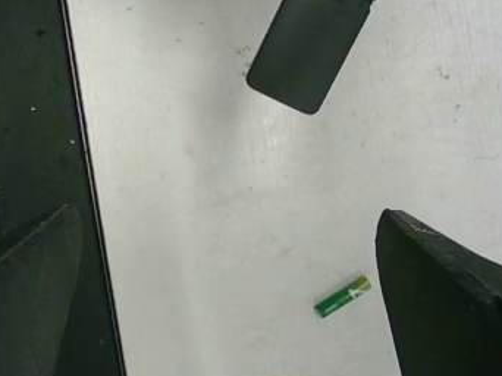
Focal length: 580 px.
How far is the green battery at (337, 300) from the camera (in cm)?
42.8
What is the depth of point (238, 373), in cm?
41.6
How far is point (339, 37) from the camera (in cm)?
26.2
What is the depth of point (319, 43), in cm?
26.1
